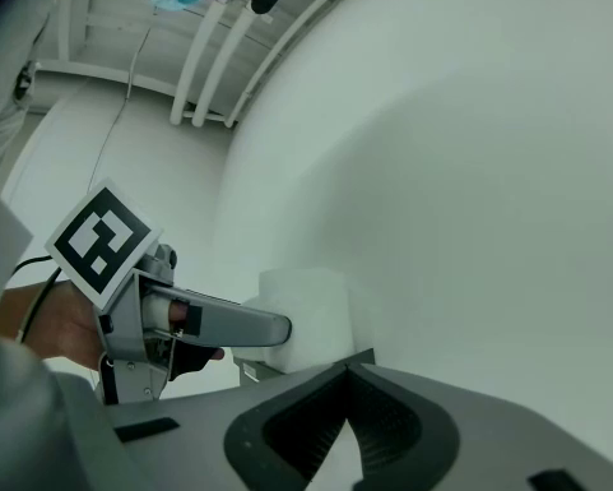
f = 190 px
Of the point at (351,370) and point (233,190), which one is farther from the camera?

It would be point (233,190).

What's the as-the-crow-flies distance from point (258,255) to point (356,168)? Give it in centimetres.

Just about 31.6 cm.

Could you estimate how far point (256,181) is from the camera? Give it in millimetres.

Approximately 609 mm.

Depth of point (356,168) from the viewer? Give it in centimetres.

Estimated at 25.2 cm.

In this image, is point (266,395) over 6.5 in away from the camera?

No.

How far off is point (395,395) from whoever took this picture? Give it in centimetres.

It's about 5.7 cm away.

